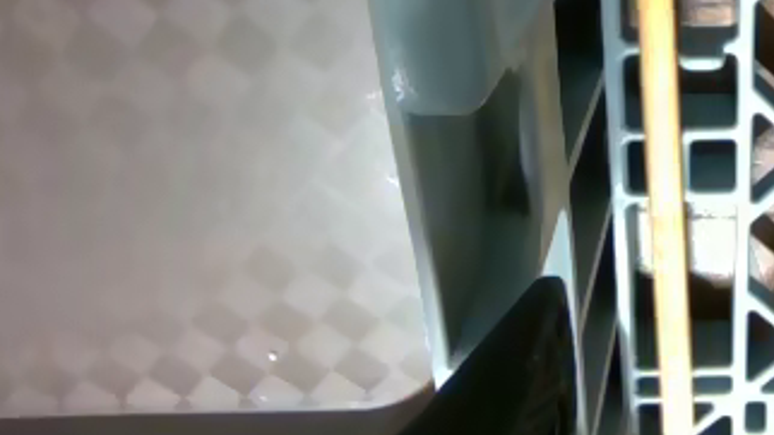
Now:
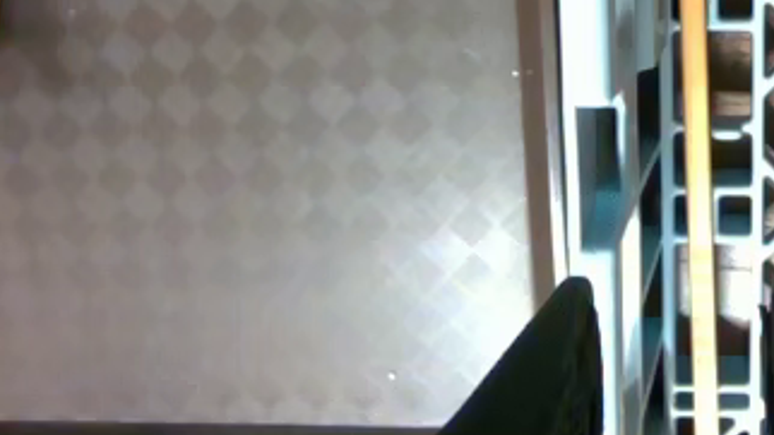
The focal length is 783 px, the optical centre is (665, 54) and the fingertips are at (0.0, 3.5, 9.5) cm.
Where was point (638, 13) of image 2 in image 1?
out of view
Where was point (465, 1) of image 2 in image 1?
out of view
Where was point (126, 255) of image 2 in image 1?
out of view
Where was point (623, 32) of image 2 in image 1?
out of view
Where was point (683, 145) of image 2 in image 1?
[638, 74]
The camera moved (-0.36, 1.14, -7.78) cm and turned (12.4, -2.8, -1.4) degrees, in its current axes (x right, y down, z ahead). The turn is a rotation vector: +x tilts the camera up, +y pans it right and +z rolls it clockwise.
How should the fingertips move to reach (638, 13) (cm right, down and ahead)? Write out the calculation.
In image 1: out of view, so can't triangulate
Depth ≈ 18.2 cm
Right of the camera = (x - centre x) * depth / focal length = (638 - 665) * 18.2 / 783 = -0.6 cm
Down from the camera = (y - centre y) * depth / focal length = (13 - 54) * 18.2 / 783 = -1.0 cm
From the fingertips = (right, down, depth) - fingertips = (-0.6, -1.0, 18.2) - (0.0, 3.5, 9.5) = (-0.6, -4.5, 8.7) cm
Would the fingertips close on that exact spot? no
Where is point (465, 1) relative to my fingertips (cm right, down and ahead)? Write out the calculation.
In image 1: out of view, so can't triangulate
Depth ≈ 24.7 cm
Right of the camera = (x - centre x) * depth / focal length = (465 - 665) * 24.7 / 783 = -6.3 cm
Down from the camera = (y - centre y) * depth / focal length = (1 - 54) * 24.7 / 783 = -1.7 cm
From the fingertips = (right, down, depth) - fingertips = (-6.3, -1.7, 24.7) - (0.0, 3.5, 9.5) = (-6.3, -5.2, 15.2) cm
Would the fingertips close on that exact spot? no
